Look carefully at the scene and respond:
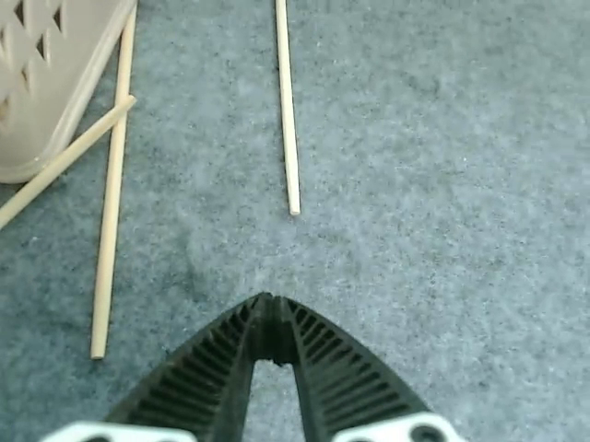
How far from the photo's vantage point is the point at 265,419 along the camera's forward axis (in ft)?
0.53

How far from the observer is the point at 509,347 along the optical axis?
185 mm

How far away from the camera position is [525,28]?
0.28 m

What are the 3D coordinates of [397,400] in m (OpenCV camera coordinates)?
(0.018, 0.036, 0.085)

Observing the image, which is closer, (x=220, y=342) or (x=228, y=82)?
(x=220, y=342)

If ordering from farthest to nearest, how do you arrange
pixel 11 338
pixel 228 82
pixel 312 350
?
pixel 228 82 > pixel 11 338 > pixel 312 350

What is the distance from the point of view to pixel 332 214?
7.94 inches

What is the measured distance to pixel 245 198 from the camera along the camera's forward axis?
19.9cm

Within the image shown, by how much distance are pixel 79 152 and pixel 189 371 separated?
0.14 meters

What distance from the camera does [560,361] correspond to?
186 millimetres

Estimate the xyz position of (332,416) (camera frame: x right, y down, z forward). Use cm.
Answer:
(0.5, 3.8, 8.1)

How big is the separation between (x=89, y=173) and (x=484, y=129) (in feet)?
0.68

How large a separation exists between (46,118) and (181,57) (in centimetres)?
7.8

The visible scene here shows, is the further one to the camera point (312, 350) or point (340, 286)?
point (340, 286)

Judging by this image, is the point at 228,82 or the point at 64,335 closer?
the point at 64,335

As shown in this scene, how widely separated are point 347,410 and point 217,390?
0.03 meters

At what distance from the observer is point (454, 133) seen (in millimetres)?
233

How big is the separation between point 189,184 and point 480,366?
154 mm

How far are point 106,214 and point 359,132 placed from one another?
132 millimetres

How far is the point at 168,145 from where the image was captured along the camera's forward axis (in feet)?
0.67

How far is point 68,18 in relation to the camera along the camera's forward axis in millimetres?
181

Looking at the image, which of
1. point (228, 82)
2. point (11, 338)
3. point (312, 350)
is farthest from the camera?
point (228, 82)

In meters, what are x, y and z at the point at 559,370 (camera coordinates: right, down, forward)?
(0.112, 0.066, 0.184)
